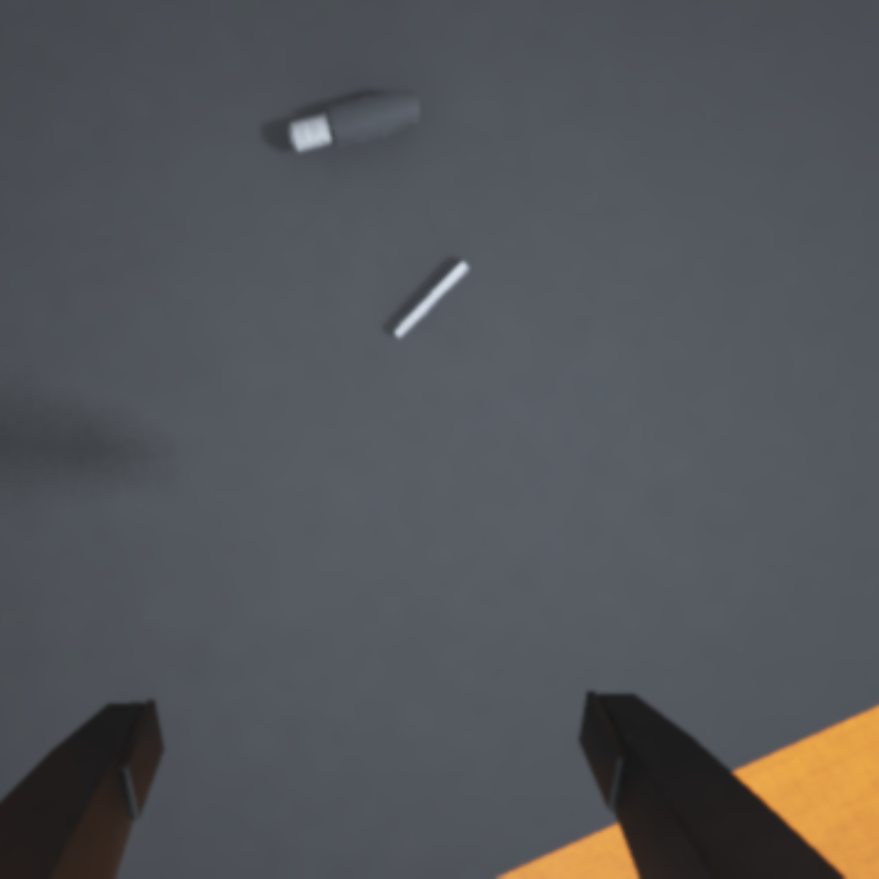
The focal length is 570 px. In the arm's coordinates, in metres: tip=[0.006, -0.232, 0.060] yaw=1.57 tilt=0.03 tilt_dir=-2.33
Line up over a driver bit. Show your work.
Driver bit: at (430, 299)
Where the gripper would land: (370, 483)
Error right in the image: about 0.022 m
Error up in the image: about 0.075 m
Image right, in the arm's axes = (cos(yaw), sin(yaw)) = (cos(1.57), sin(1.57)) = (0.001, 1.000)
Image up, in the arm's axes = (-sin(yaw), cos(yaw)) = (-1.000, 0.001)
Move = error right * image right + error up * image up = 0.022 * (0.001, 1.000) + 0.075 * (-1.000, 0.001) = (-0.075, 0.022) m
Goal = tip + move = (0.006, -0.232) + (-0.075, 0.022) = (-0.069, -0.210) m
Length of the move = sqrt((-0.075)^2 + 0.022^2) = 0.078 m
Already lined up (within 0.02 m)? 0.078 >= 0.02, so no
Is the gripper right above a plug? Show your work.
Plug: at (357, 120)
Where the gripper would land: (370, 483)
Error right in the image: about -0.003 m
Error up in the image: about 0.131 m
Image right, in the arm's axes = (cos(yaw), sin(yaw)) = (cos(1.57), sin(1.57)) = (0.001, 1.000)
Image up, in the arm's axes = (-sin(yaw), cos(yaw)) = (-1.000, 0.001)
Move = error right * image right + error up * image up = -0.003 * (0.001, 1.000) + 0.131 * (-1.000, 0.001) = (-0.131, -0.003) m
Goal = tip + move = (0.006, -0.232) + (-0.131, -0.003) = (-0.125, -0.235) m
Length of the move = sqrt((-0.131)^2 + (-0.003)^2) = 0.131 m
Lined up (within 0.02 m)? 0.131 >= 0.02, so no
